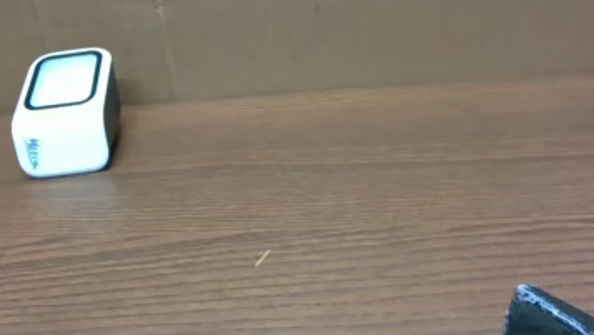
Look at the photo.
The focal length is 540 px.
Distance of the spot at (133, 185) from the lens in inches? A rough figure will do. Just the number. 19
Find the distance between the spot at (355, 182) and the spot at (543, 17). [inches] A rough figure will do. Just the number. 12
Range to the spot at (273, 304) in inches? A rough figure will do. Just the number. 14
